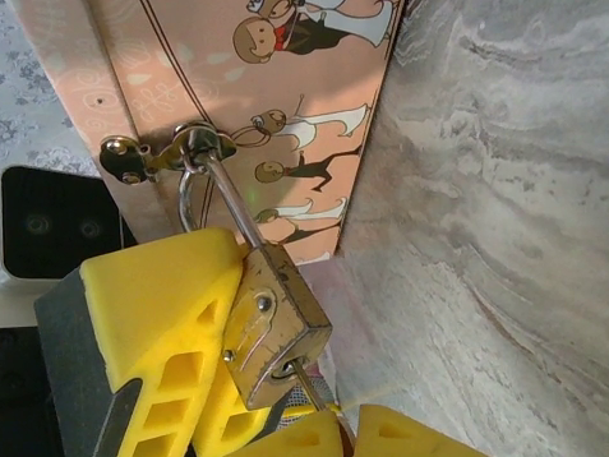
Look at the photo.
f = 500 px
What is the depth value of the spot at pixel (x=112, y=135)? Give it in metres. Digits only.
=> 0.130
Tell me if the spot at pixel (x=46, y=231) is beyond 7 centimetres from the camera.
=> Yes
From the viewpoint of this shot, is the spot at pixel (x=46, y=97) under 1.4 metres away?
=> Yes
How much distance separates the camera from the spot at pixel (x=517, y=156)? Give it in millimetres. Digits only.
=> 90
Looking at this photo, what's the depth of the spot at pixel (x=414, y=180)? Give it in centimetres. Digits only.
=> 14.0
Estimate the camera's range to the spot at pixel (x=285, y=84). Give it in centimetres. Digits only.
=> 13.6
